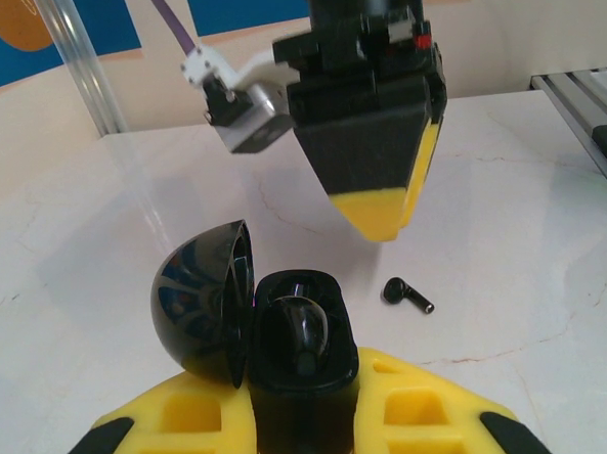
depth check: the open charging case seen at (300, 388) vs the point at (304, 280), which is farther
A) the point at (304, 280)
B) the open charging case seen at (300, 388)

A

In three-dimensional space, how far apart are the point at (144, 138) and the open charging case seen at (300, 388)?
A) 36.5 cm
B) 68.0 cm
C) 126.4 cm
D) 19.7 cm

B

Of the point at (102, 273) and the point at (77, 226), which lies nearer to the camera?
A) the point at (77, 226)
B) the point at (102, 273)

B

